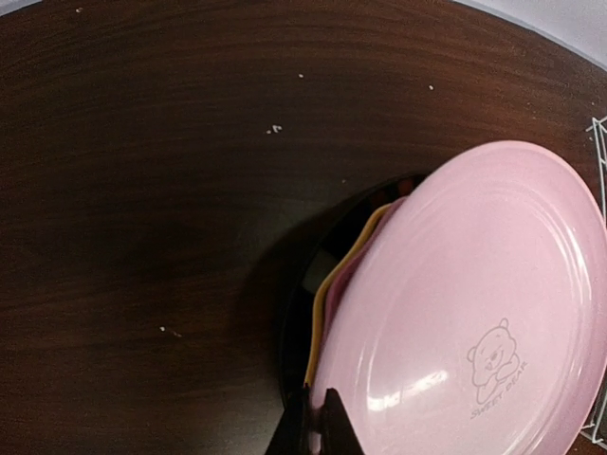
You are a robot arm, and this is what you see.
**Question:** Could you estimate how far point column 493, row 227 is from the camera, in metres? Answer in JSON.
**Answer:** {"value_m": 0.122}

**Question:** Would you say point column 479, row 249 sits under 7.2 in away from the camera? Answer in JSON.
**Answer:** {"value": true}

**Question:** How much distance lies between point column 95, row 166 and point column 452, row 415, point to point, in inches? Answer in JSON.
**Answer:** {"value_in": 9.5}

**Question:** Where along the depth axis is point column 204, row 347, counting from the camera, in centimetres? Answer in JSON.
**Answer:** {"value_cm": 17.0}

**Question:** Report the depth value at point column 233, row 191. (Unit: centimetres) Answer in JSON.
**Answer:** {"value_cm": 18.6}

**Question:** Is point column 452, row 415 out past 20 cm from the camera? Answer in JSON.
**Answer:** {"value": false}

